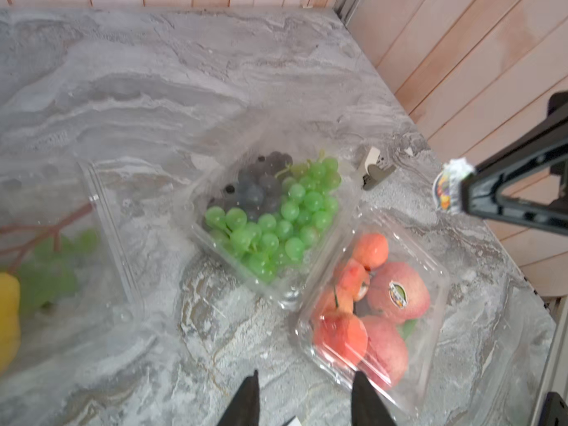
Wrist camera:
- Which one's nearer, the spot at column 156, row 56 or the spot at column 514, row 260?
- the spot at column 156, row 56
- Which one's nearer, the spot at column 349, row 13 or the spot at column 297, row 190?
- the spot at column 297, row 190
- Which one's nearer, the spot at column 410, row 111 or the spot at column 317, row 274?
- the spot at column 317, row 274
